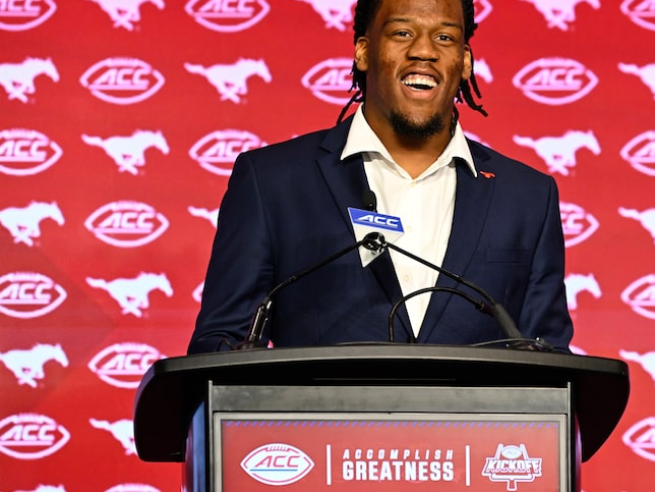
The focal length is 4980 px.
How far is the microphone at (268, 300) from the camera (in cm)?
624.8
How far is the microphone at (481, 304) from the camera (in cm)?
629.5
